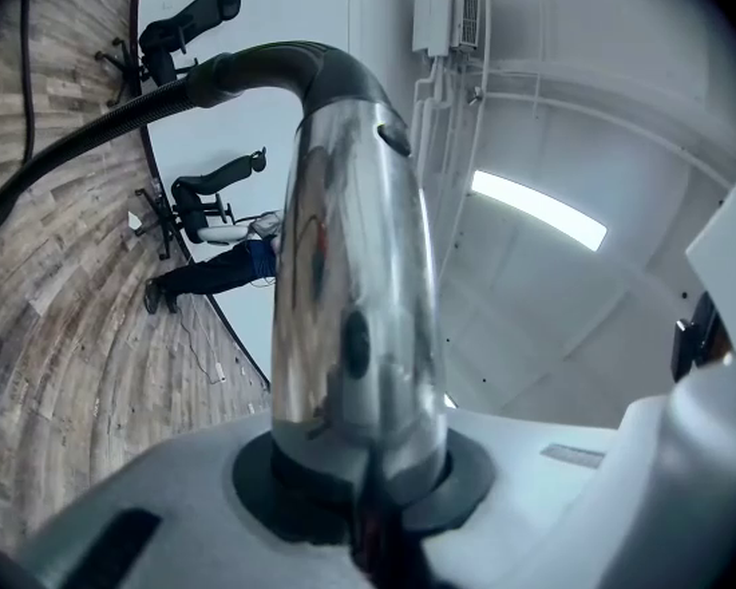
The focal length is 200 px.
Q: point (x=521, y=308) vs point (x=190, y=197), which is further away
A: point (x=521, y=308)
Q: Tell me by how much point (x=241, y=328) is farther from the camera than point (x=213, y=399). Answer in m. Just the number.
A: 1.25
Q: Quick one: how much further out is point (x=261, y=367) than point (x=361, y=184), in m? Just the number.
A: 3.44
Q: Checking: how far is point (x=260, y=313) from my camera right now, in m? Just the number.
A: 2.78
